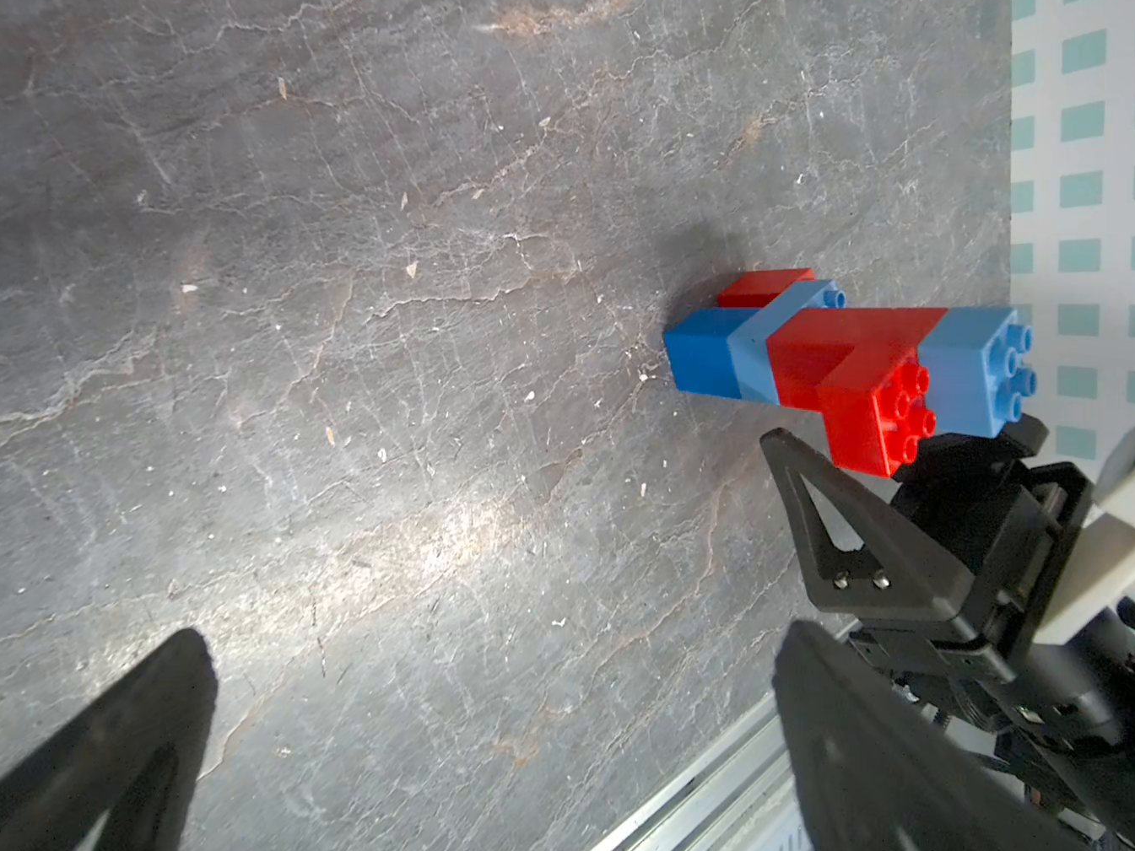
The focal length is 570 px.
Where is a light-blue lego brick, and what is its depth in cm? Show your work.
Pixel: (981, 383)
Edge pixels: (975, 308), (978, 435)
Apparent span = √((978 - 975)² + (435 - 308)²) = 127 px
Physical span ≈ 4.4 cm
Depth = focal length · physical span / apparent span = 570 · 4.4 / 127 = 19.7 cm
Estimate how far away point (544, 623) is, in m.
0.260
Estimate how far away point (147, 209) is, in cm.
16.9
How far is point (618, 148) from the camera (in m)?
0.271
